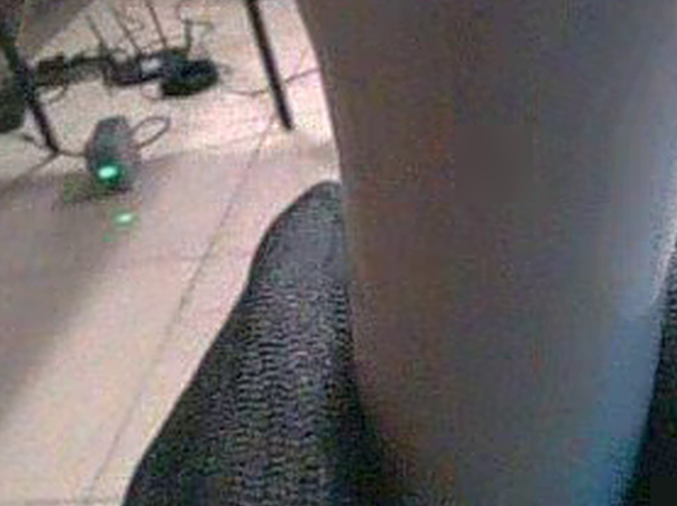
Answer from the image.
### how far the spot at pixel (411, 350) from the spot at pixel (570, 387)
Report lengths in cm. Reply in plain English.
They're about 1.0 cm apart.

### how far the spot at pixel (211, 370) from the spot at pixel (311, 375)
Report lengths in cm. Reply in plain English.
They're about 1.4 cm apart.

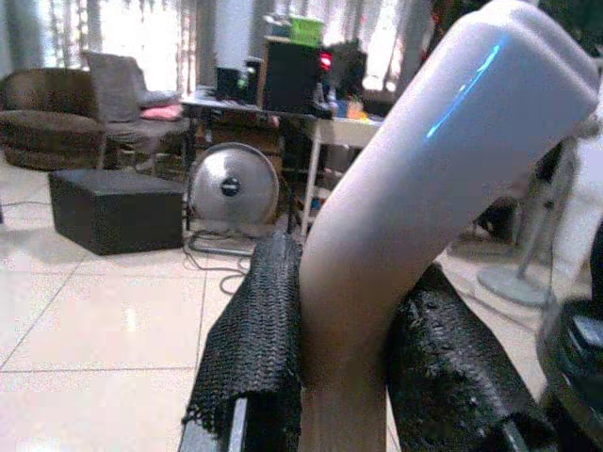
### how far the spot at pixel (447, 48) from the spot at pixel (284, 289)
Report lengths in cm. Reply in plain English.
They're about 5.0 cm apart.

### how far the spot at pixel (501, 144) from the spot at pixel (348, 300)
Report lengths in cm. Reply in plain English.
They're about 3.6 cm apart.

